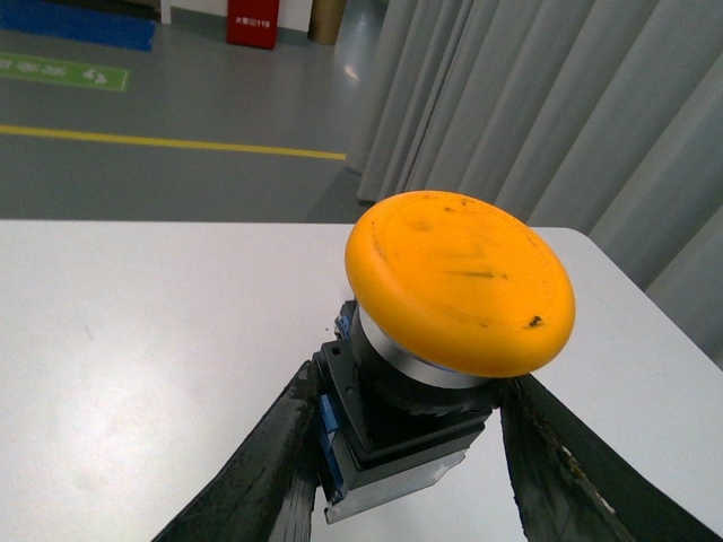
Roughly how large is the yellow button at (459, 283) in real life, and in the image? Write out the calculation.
Actual span ≈ 3.8 cm
Endpoints: (347, 241), (573, 326)
Span in the image = sqrt((573 - 347)^2 + (326 - 241)^2) = 241 px
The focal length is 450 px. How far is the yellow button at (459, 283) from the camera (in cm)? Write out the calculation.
Depth = focal length * actual span / span in the image = 450 * 3.8 / 241 = 7.1 cm
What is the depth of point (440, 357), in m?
0.06
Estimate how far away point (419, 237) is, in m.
0.07
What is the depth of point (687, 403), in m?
0.42
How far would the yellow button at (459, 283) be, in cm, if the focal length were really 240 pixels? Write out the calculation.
Depth = focal length * actual span / span in the image = 240 * 3.8 / 241 = 3.8 cm
